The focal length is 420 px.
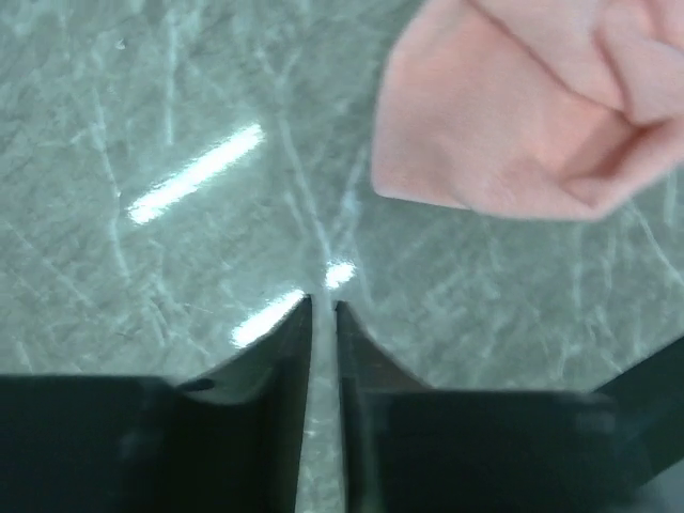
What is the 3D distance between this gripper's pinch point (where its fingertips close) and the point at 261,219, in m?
0.167

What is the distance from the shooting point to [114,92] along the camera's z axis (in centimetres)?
27.1

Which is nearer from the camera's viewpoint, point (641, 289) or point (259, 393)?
point (259, 393)

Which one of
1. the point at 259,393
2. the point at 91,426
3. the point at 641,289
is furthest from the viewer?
the point at 641,289

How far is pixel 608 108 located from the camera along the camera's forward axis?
0.282m

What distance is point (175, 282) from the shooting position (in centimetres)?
30.6

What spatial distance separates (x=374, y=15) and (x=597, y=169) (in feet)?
0.606

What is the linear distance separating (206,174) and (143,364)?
0.154m

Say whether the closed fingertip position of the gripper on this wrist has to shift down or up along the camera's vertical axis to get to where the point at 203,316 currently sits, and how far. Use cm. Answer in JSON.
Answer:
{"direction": "down", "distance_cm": 2.6}

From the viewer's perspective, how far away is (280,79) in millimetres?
280

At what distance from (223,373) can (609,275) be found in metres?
0.358

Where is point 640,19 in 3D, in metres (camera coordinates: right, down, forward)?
(0.187, -0.149, 0.258)

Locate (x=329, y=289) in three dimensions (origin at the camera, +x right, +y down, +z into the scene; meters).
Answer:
(-0.008, 0.023, 0.320)

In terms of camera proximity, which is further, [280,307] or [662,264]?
[662,264]

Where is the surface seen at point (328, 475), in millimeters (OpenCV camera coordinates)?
(-10, 189, 363)

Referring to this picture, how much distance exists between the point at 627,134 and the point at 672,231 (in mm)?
114

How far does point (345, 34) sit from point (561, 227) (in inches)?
8.55

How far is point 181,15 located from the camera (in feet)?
0.866

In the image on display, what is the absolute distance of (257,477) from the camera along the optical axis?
0.064 meters

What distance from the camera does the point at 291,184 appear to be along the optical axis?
0.298m

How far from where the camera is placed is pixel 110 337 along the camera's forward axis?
31.1 centimetres

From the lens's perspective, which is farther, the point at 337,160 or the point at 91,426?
the point at 337,160

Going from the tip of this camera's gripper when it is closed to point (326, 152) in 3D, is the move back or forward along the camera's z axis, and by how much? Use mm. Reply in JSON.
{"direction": "forward", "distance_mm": 145}

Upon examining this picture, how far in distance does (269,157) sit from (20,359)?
0.785 ft

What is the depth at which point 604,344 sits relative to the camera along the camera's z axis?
0.360 m

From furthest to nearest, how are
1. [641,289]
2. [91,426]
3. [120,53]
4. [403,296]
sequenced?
[641,289], [403,296], [120,53], [91,426]

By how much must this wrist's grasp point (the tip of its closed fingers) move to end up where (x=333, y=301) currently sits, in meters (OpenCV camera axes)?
(0.001, 0.015, 0.174)
